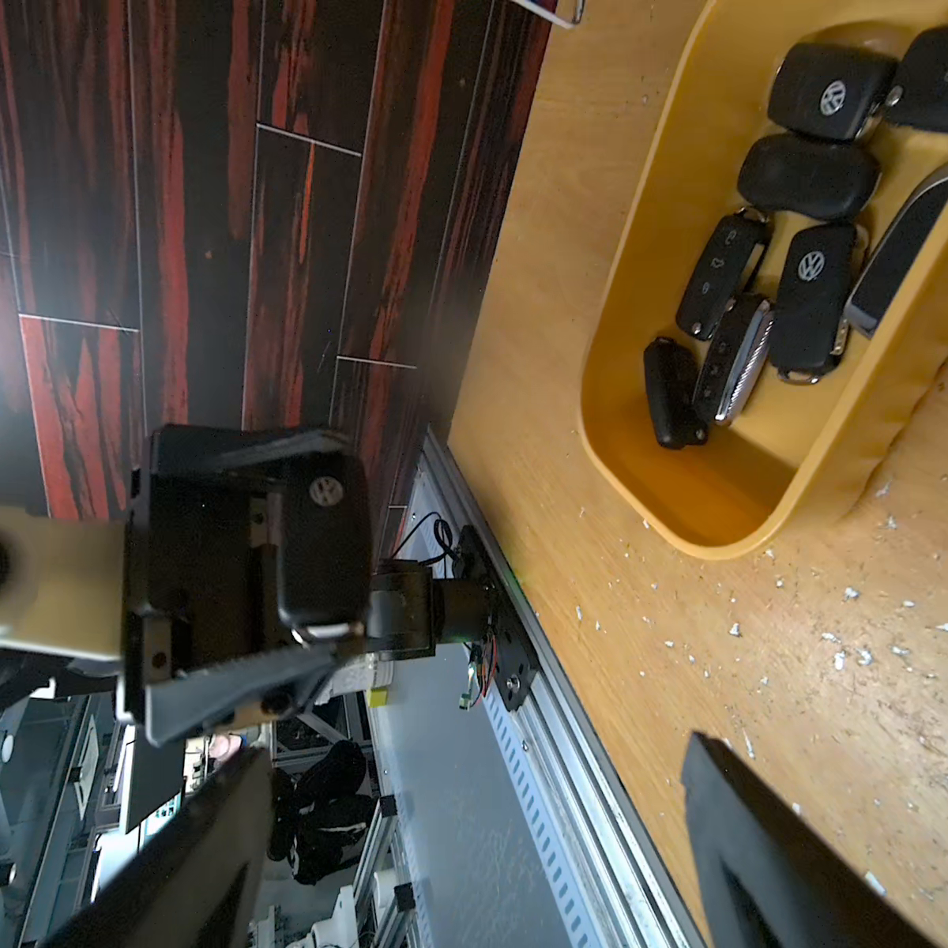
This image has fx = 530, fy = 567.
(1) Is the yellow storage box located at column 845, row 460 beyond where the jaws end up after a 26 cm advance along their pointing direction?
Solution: No
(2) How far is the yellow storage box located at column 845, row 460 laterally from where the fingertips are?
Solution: Right 14.5 cm
